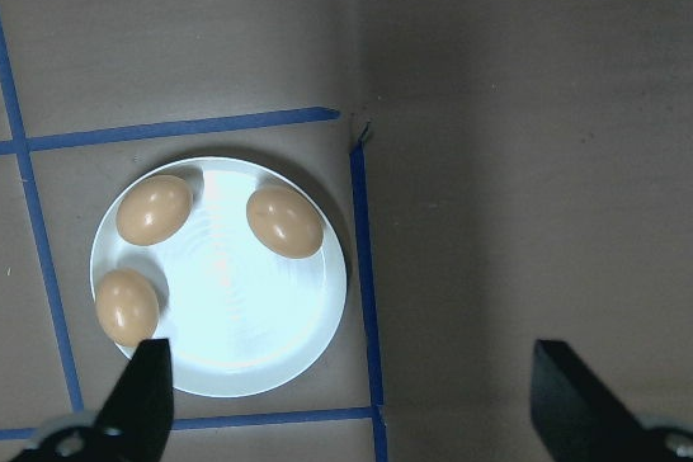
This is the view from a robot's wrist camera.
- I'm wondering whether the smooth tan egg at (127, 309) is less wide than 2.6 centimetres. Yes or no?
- no
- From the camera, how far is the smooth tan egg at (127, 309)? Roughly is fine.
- about 40 centimetres
